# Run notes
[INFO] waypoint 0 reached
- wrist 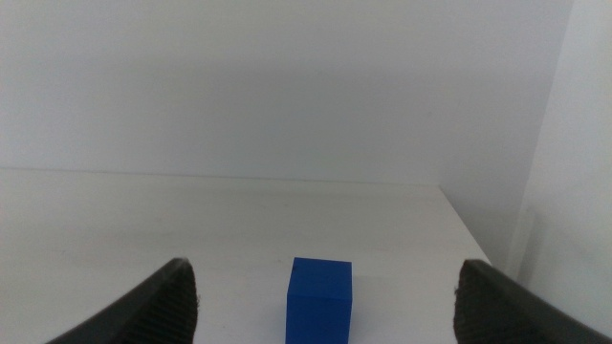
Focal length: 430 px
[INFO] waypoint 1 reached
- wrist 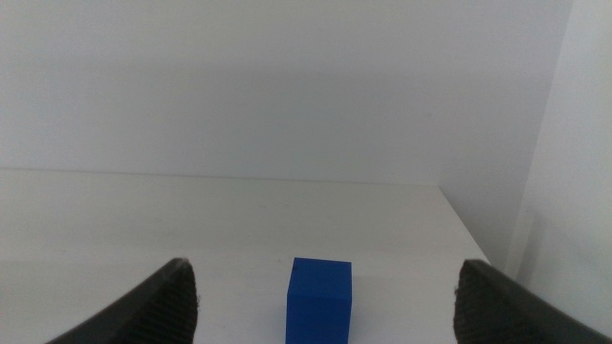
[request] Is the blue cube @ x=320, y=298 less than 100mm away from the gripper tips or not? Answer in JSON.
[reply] {"answer": false}
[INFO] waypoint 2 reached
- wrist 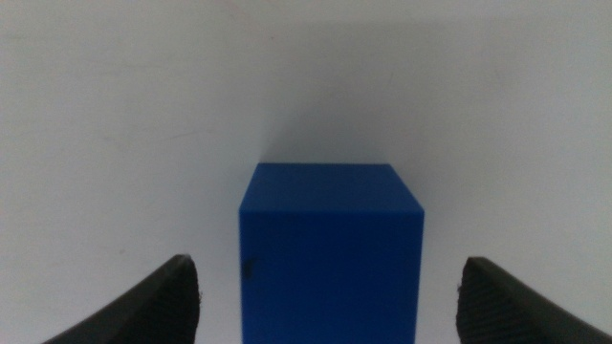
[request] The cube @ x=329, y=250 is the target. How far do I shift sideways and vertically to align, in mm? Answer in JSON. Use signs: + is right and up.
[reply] {"right_mm": 1, "up_mm": 11}
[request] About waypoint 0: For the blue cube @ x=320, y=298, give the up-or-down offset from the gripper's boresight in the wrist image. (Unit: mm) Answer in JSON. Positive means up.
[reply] {"up_mm": -128}
